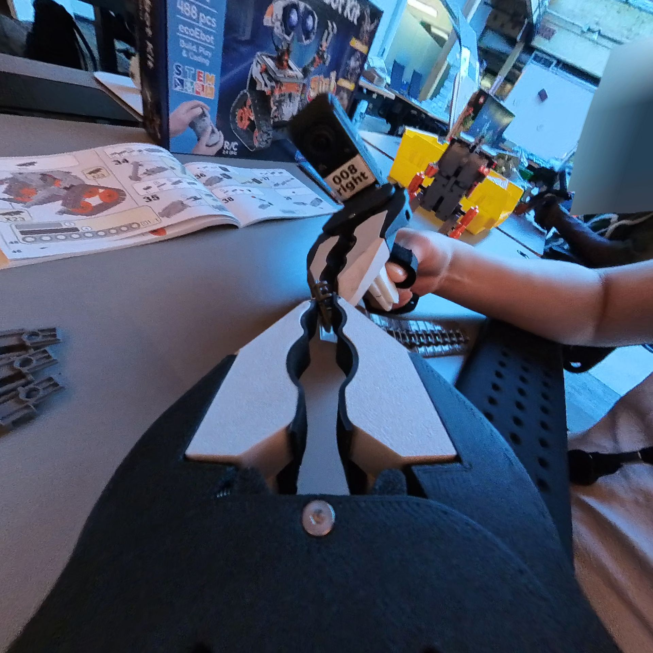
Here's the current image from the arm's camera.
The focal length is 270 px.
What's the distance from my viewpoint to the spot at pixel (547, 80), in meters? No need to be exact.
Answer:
2.79
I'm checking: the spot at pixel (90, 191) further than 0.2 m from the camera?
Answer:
Yes.
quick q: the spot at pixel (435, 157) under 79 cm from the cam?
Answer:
Yes.
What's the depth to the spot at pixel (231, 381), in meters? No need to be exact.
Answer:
0.08
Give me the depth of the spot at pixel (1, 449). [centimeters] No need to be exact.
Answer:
12
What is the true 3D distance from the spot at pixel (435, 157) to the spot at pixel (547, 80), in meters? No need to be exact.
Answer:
3.65
